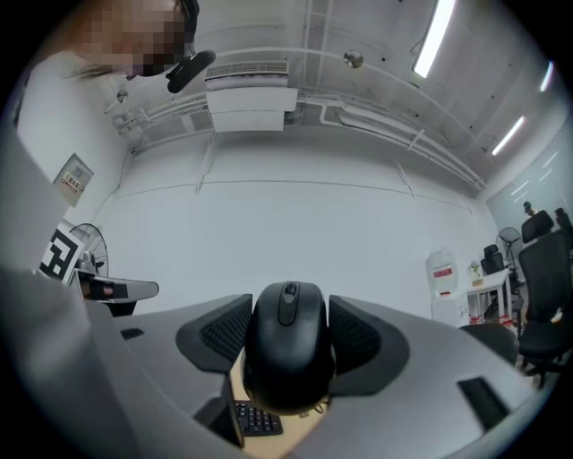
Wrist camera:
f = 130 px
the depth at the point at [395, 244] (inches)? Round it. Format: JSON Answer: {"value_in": 43}
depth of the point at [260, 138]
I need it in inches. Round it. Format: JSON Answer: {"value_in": 64}
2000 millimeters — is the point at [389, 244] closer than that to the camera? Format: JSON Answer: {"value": true}
